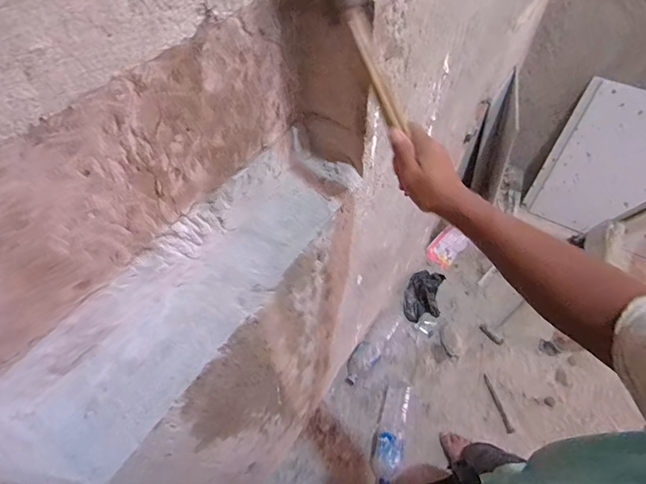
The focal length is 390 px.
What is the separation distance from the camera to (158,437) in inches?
18.12

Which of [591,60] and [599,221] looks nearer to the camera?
[591,60]

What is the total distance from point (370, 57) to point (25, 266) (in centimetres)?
41.3

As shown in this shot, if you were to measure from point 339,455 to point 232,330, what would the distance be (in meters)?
0.944

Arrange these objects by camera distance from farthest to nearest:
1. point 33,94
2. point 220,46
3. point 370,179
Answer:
point 370,179 > point 220,46 > point 33,94

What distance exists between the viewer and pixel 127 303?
475 millimetres

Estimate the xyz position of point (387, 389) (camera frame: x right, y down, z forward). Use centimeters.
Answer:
(22.1, 50.6, 132.7)

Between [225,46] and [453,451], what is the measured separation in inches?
50.36

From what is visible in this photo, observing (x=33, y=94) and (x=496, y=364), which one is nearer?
(x=33, y=94)

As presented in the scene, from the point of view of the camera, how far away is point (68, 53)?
19.7cm

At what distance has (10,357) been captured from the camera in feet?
1.271

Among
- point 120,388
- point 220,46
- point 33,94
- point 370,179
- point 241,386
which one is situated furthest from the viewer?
point 370,179

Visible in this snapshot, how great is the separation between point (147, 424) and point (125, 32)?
0.403 metres

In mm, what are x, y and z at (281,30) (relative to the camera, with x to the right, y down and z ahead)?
(-51, -261, 476)

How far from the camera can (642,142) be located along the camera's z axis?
146.2 cm

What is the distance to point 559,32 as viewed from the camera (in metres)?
1.436

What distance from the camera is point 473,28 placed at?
78.1cm

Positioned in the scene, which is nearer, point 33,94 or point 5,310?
point 33,94

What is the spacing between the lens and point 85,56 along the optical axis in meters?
0.204

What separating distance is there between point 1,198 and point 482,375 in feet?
4.703

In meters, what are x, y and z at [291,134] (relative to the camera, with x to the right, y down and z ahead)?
(-0.049, -0.167, 0.599)

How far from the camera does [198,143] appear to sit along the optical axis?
458mm

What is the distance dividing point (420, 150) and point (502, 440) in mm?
1182
